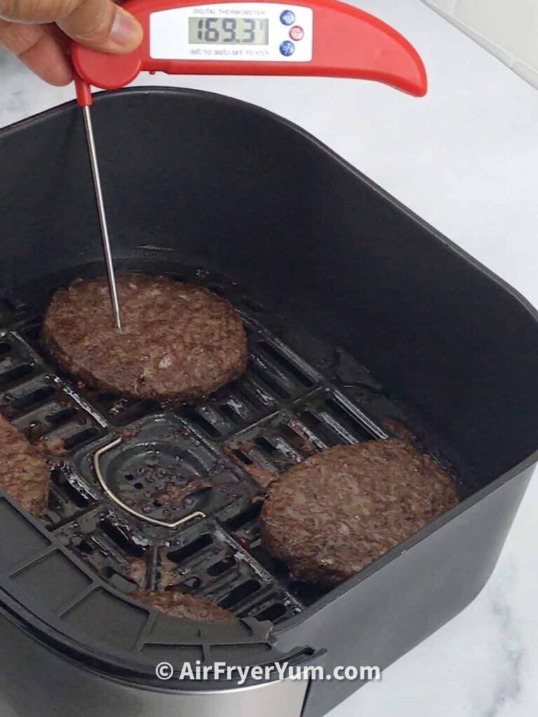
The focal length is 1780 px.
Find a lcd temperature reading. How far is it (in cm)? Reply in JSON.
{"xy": [228, 31], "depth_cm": 72.9}
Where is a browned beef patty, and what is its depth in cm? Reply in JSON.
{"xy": [149, 337], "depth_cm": 81.4}
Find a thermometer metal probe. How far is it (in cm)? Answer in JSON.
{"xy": [101, 216], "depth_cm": 78.4}
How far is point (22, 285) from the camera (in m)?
0.834
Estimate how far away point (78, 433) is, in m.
0.784
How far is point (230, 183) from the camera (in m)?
0.829
